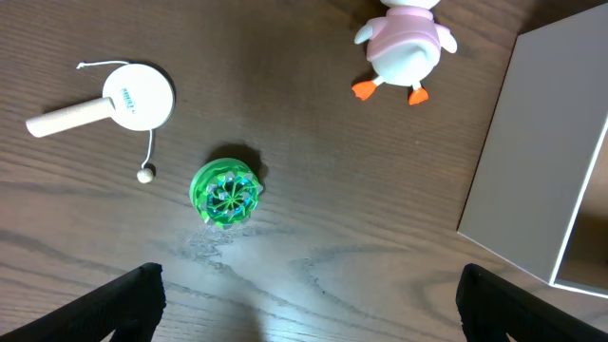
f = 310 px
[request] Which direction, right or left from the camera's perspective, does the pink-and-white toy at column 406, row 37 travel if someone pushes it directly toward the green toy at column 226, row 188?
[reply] Left
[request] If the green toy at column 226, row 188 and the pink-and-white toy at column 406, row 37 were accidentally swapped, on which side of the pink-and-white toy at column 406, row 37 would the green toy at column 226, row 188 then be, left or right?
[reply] Right
